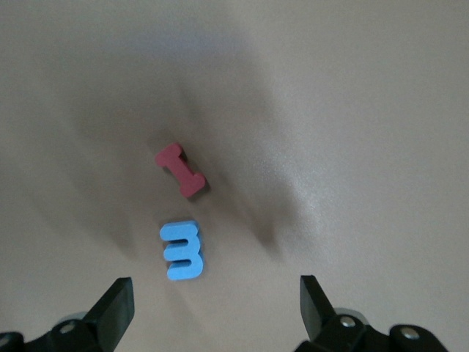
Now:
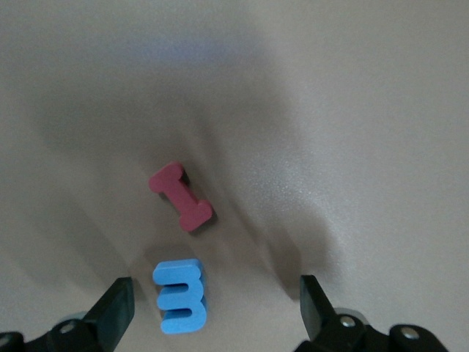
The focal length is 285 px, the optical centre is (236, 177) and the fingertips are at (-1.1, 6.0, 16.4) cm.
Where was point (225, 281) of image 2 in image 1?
[217, 237]
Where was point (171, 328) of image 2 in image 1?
[175, 275]
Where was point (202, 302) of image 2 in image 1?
[199, 254]
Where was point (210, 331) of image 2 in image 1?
[206, 277]
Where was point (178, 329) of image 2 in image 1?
[181, 276]
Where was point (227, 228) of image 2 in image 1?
[217, 195]
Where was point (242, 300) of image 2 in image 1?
[231, 253]
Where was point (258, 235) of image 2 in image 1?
[243, 201]
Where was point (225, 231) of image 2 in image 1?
[216, 197]
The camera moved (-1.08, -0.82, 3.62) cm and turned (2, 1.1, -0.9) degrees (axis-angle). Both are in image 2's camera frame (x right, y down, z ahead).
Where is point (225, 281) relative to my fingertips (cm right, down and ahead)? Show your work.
Same point in image 1: (217, 237)
Lens distortion: small
Corrected for the turn = (217, 237) rotated by (-2, -1.1, 0.9) degrees = (210, 247)
Parallax in y = 247 - 281 = -34 px
Pixels from centre = 247 - 177 = 70 px
Depth = (focal length * move down - pixels from centre * move ahead) / parallax = (285 * (-0.82) - 70 * 3.62) / (-34) = (-233.7 - 253.4) / (-34) = -487.1 / (-34) = 14.3 cm
Right of the camera = (x - centre x) * depth / focal length = (225 - 236) * 14.3 / 285 = -0.6 cm
Down from the camera = (y - centre y) * depth / focal length = (281 - 177) * 14.3 / 285 = 5.2 cm
Offset = (right, down, depth) - fingertips = (-0.6, 5.2, 14.3) - (-1.1, 6.0, 16.4) = (0.5, -0.8, -2.1) cm
If I closed now, would that point be between the fingertips? yes
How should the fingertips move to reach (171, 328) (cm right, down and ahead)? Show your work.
Same point in image 1: (175, 275)
Lens distortion: small
Corrected for the turn = (175, 275) rotated by (-2, -1.1, 0.9) degrees = (167, 286)
Parallax in y = 286 - 328 = -42 px
Pixels from centre = 286 - 177 = 109 px
Depth = (focal length * move down - pixels from centre * move ahead) / parallax = (285 * (-0.82) - 109 * 3.62) / (-42) = (-233.7 - 394.58) / (-42) = -628.28 / (-42) = 15.0 cm
Right of the camera = (x - centre x) * depth / focal length = (171 - 236) * 15.0 / 285 = -3.4 cm
Down from the camera = (y - centre y) * depth / focal length = (328 - 177) * 15.0 / 285 = 7.9 cm
Offset = (right, down, depth) - fingertips = (-3.4, 7.9, 15.0) - (-1.1, 6.0, 16.4) = (-2.3, 1.9, -1.4) cm
If I closed now, would that point be between the fingertips? no
